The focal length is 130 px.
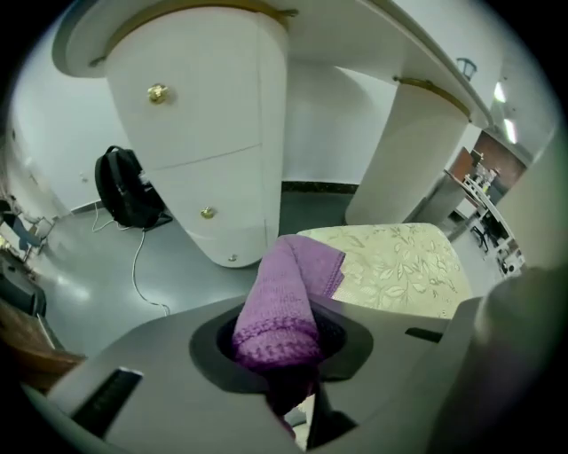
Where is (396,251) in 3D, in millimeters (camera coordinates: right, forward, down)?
(159, 151, 33)

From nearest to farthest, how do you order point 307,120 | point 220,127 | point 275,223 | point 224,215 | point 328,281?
point 328,281, point 220,127, point 224,215, point 275,223, point 307,120

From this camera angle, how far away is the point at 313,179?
83.0cm

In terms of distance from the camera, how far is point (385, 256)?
146 mm

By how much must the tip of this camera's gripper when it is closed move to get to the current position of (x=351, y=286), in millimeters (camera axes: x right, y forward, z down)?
(65, 15, 9)

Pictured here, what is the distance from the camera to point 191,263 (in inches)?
21.27

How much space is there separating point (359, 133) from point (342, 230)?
750 mm

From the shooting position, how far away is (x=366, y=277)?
0.426 ft

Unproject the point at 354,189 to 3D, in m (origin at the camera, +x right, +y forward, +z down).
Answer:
(0.533, 0.889, -0.279)

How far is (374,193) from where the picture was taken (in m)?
0.49

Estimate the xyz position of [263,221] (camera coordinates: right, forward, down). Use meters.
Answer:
(-0.054, 0.390, -0.018)

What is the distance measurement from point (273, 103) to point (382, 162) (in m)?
0.46

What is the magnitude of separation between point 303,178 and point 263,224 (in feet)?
1.82

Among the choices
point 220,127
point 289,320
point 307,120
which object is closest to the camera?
point 289,320

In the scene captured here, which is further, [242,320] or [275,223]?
[275,223]

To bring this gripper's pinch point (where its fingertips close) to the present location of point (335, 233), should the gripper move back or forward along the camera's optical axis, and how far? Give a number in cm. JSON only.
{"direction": "forward", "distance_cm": 6.2}

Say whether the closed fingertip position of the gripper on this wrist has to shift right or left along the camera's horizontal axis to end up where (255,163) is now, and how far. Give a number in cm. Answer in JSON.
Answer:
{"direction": "left", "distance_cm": 5.9}

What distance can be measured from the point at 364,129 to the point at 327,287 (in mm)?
850

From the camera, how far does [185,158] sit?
6.65 inches

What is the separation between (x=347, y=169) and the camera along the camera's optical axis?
0.78m

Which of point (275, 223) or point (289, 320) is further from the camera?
point (275, 223)

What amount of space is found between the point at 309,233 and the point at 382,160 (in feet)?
1.60

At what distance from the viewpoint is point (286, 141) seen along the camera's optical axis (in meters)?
0.63

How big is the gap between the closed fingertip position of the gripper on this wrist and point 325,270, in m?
0.04

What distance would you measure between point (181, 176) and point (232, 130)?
0.385 ft

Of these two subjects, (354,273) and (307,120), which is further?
(307,120)

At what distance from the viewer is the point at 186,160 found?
0.17 metres
